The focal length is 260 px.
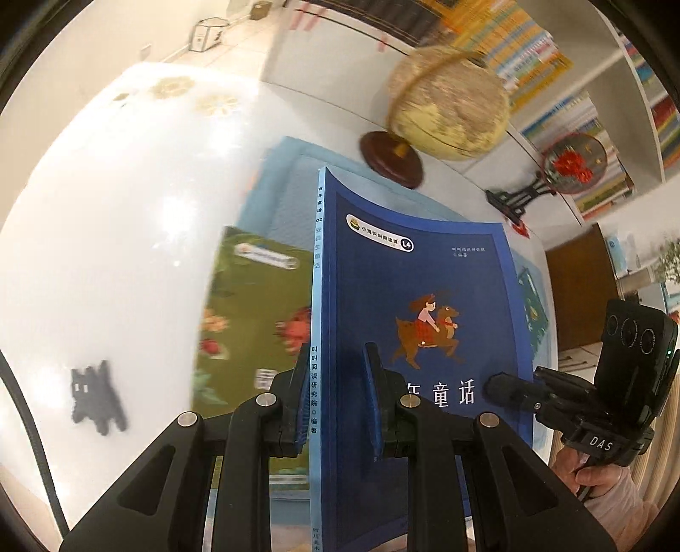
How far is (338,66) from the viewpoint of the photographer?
0.343 meters

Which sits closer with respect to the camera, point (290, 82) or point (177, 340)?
point (177, 340)

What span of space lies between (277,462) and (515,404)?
0.178 metres

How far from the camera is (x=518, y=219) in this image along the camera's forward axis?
1.962 feet

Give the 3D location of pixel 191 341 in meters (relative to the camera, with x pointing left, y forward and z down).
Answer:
(0.140, 0.221, 0.057)

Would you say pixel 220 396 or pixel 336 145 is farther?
pixel 336 145

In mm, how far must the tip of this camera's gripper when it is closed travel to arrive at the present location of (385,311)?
36

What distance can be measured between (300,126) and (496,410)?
444mm

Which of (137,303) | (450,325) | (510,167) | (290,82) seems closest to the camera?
(450,325)

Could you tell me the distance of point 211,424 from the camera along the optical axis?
0.067 metres

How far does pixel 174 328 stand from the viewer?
21.8cm

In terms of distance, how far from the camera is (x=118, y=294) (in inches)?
7.87

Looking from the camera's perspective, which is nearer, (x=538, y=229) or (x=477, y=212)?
(x=477, y=212)

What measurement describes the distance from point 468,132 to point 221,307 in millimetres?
335

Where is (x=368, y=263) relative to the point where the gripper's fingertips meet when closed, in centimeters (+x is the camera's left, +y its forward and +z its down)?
(-1.8, 1.7, -4.6)

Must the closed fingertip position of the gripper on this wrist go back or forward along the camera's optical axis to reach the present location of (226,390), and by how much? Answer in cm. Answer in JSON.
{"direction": "forward", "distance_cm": 3.4}

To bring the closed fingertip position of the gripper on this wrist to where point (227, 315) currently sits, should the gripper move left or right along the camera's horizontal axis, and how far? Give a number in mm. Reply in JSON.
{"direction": "left", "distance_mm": 80}

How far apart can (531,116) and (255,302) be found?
1.945ft

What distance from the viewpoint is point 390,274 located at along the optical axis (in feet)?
0.502

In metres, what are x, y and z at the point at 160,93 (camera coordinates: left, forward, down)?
(0.302, 0.282, -0.326)

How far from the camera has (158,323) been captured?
21.2 cm

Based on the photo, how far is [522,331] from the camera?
15.6 centimetres

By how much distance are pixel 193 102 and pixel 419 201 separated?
0.421 meters

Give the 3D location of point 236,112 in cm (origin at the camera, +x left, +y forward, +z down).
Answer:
(15.7, 32.9, -27.1)

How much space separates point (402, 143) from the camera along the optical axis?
0.403 metres

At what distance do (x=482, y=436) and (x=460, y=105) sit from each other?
1.075 ft

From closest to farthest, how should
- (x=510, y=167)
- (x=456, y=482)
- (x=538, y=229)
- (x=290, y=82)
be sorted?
(x=456, y=482), (x=290, y=82), (x=510, y=167), (x=538, y=229)
